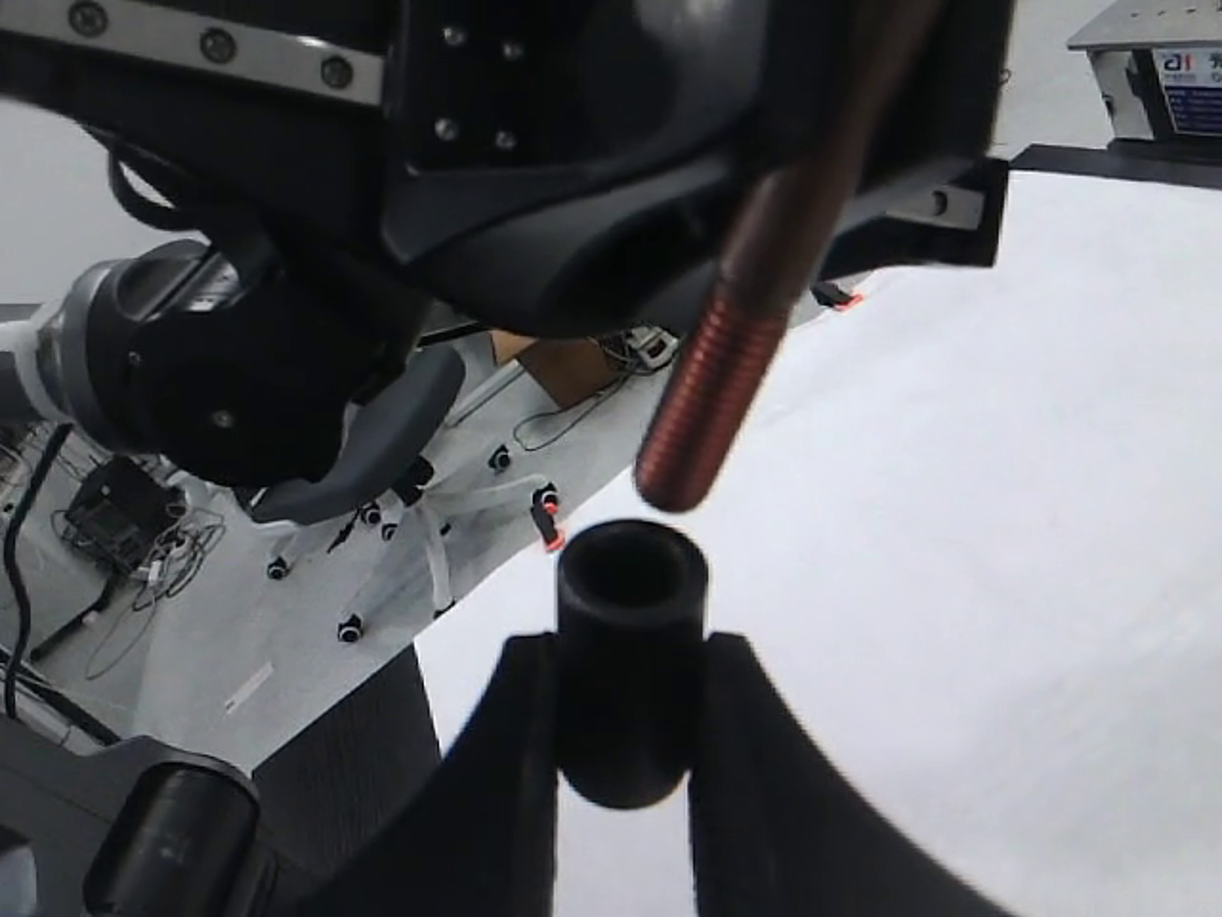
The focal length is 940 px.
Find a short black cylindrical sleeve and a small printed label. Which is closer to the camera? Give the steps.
Short black cylindrical sleeve: at (631, 661), depth ≈ 10.0 cm
Small printed label: at (1167, 67), depth ≈ 67.9 cm
Depths: 10.0 < 67.9
Closer: short black cylindrical sleeve
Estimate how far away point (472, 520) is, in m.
2.660
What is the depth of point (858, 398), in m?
0.655
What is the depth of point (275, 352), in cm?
20.9
